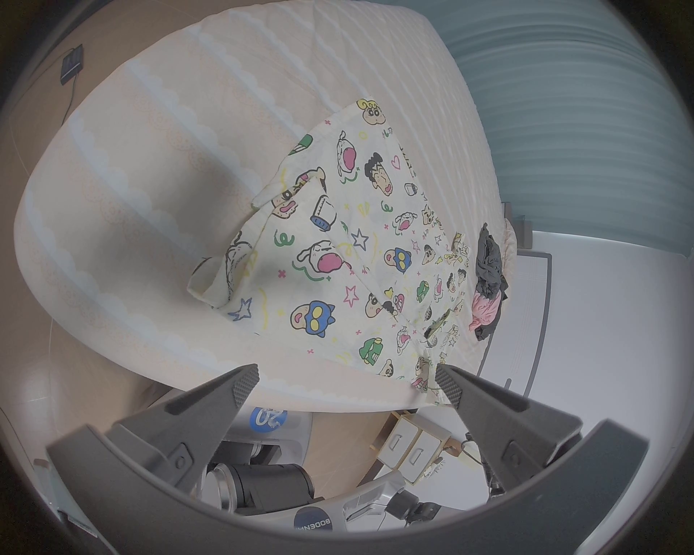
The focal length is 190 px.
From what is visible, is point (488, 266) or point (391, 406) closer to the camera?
point (391, 406)

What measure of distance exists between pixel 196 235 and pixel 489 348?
1814 millimetres

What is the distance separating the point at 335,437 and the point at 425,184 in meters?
1.263

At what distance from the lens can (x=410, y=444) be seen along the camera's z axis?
1.005 meters

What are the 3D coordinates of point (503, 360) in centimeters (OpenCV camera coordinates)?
(123.9, 65.5, 112.5)

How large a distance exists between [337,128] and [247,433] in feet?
1.943

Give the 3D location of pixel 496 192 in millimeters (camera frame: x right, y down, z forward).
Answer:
(960, -542, 936)

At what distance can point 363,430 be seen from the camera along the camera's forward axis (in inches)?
41.76

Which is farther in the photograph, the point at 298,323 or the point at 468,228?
the point at 468,228

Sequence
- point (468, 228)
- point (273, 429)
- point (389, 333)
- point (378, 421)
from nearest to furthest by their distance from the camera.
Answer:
point (389, 333), point (273, 429), point (468, 228), point (378, 421)

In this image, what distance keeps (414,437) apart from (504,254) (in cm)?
148.6

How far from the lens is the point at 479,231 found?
65.0cm

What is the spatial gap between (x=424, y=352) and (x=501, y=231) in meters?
1.291

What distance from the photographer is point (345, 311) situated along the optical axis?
21.9 centimetres

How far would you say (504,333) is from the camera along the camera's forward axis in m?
1.218

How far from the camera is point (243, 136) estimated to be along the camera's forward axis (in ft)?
0.439

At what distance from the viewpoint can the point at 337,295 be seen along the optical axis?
0.205m

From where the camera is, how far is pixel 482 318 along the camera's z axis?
26.29 inches

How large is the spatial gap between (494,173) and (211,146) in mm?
1450

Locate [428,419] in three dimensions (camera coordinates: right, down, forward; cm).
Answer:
(66.3, 114.4, 121.0)

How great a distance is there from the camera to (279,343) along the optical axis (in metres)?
0.177

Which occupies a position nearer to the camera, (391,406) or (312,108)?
(312,108)

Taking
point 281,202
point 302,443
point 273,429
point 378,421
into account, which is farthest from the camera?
point 378,421
